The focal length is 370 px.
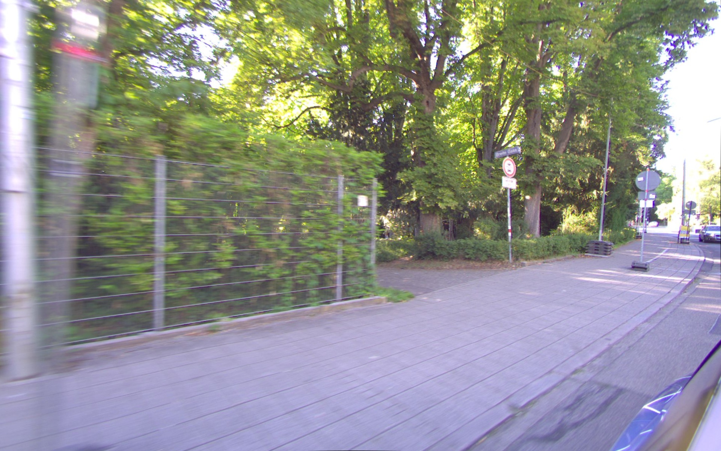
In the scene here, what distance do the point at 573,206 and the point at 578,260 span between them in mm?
8888

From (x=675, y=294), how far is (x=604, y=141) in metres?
11.7

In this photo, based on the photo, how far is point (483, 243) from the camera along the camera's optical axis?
1160 cm

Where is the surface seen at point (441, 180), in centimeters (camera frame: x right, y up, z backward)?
(322, 149, -1409)

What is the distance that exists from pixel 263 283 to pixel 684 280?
33.8 ft

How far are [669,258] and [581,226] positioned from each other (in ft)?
14.9

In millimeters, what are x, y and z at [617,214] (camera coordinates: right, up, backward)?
(15928, 400, -22702)

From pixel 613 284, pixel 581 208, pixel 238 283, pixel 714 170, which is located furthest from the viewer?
pixel 714 170

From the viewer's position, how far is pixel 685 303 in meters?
6.92

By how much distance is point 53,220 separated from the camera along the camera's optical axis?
3.57m

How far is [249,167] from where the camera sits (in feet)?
15.9

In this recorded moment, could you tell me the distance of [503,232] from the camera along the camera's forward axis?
48.2 feet

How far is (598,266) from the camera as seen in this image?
35.5ft

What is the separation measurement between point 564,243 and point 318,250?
10.8 meters

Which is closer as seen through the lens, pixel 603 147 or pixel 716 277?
pixel 716 277

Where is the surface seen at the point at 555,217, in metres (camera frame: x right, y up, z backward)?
(12.47, 0.21, -23.27)

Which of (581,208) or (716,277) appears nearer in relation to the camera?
(716,277)

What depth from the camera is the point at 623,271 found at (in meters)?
10.1

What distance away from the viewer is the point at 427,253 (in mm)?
13491

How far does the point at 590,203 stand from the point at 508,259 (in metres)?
12.6

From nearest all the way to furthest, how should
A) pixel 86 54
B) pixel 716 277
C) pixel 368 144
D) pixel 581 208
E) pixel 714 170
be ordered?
pixel 86 54, pixel 716 277, pixel 368 144, pixel 581 208, pixel 714 170

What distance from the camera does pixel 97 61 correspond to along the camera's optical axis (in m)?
1.78

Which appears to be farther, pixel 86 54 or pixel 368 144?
pixel 368 144
